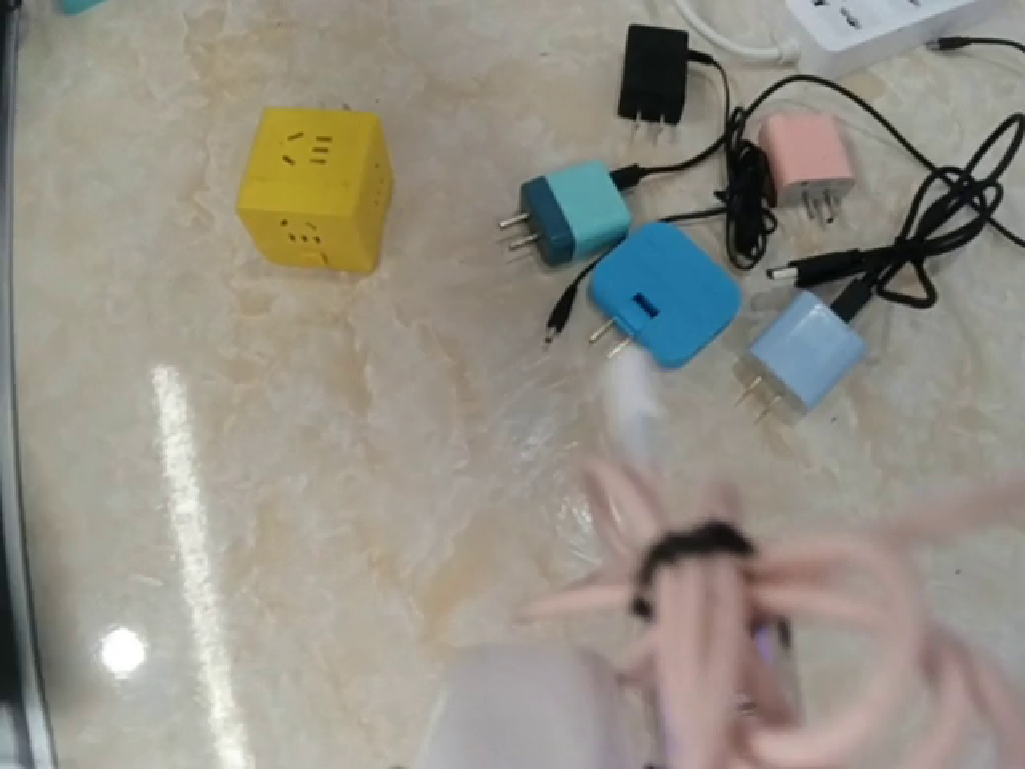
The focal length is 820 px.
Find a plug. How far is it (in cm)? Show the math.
Pixel: (574, 212)
Edges: (545, 177), (583, 258)
Size in the image = √((583 − 545)² + (258 − 177)²) = 89 px
Physical size ≈ 4.5 cm
Distance = focal length × physical size ÷ size in the image = 820 × 4.5 ÷ 89 = 41.5 cm
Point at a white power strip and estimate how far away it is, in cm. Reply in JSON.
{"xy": [844, 36], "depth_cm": 42.5}
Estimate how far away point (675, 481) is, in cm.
38.1
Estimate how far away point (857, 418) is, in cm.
38.8
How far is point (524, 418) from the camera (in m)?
0.391
